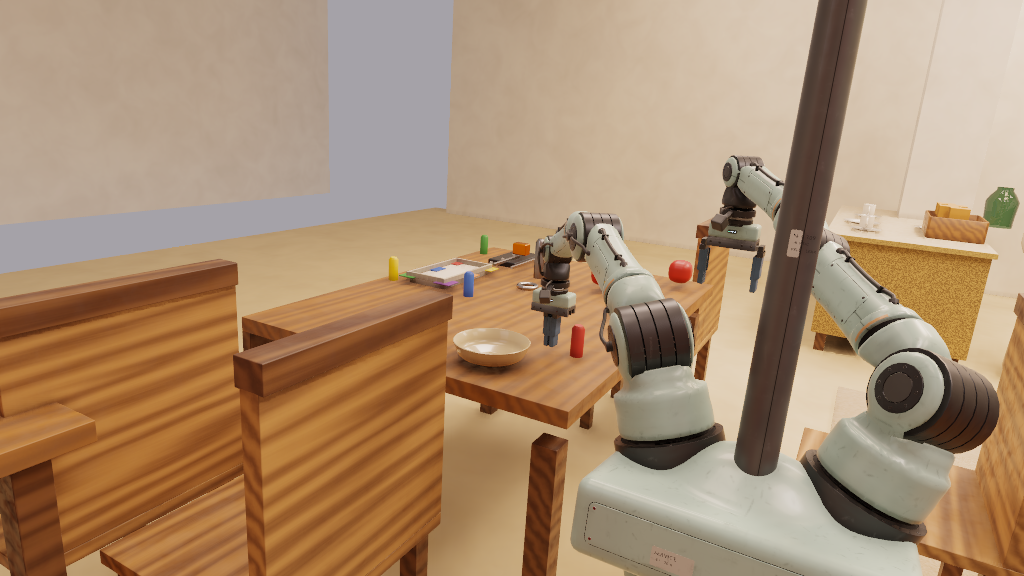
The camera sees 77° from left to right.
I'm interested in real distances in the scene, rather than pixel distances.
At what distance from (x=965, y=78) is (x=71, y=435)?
17.802 ft

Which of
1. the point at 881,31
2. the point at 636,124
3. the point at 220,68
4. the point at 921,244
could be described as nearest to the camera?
the point at 921,244

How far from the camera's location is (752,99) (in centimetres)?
648.5

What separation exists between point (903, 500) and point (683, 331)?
0.316 m

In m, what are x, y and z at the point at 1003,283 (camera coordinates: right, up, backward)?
(4.402, 0.040, -5.776)

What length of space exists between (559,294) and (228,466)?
867 mm

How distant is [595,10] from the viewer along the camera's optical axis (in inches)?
278.72

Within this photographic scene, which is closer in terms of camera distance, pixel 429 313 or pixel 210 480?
pixel 429 313

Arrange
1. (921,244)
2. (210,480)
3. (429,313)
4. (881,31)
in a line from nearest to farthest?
(429,313), (210,480), (921,244), (881,31)

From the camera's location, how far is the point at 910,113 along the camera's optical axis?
230.93 inches

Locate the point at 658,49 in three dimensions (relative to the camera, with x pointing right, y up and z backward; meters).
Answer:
(1.552, 2.527, -6.835)

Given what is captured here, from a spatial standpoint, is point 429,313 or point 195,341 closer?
point 429,313

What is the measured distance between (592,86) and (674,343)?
22.418ft

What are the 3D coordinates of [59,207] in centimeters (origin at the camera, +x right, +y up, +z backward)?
(-460.8, 82.0, -656.8)

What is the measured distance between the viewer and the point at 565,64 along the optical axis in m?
7.368

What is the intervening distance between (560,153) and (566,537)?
19.836 feet

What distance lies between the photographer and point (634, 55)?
22.865 ft

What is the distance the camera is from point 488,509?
219.4 cm

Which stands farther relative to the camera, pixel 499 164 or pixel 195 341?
pixel 499 164

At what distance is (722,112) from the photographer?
21.808 ft

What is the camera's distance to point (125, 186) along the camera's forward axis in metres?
7.111

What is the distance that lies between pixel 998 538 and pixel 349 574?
1.362 metres

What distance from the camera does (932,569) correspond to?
2.016 meters
